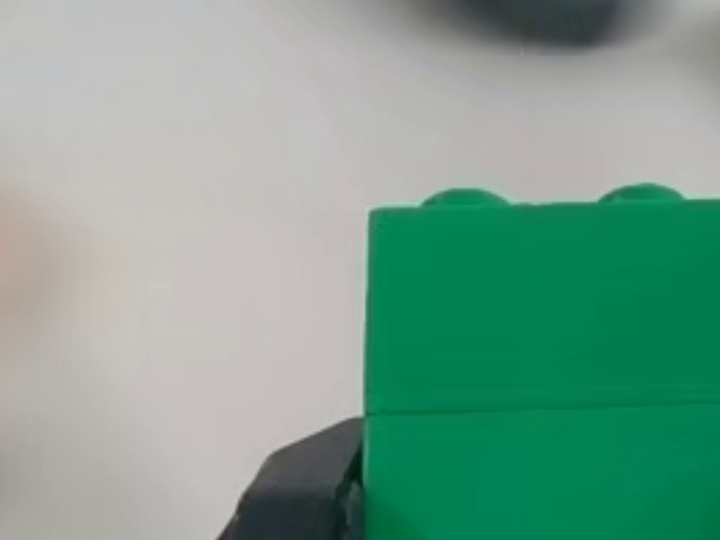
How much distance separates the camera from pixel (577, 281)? 9.1 cm
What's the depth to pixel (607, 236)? 9.3 cm
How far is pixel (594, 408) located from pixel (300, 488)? 2.3 cm
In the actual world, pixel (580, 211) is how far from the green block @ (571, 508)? 2.8 cm
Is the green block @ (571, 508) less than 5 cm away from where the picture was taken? no
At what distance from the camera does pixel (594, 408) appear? 8.3 cm
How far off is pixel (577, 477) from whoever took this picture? 8.1 cm
